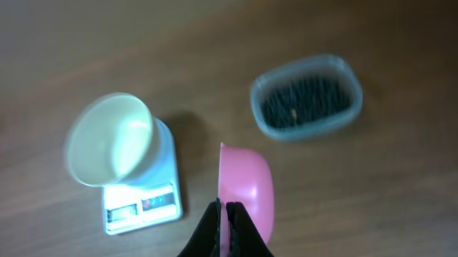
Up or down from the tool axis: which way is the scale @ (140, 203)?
Down
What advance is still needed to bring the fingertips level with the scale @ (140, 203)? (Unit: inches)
Roughly 9.9 in
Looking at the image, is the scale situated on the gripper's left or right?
Left
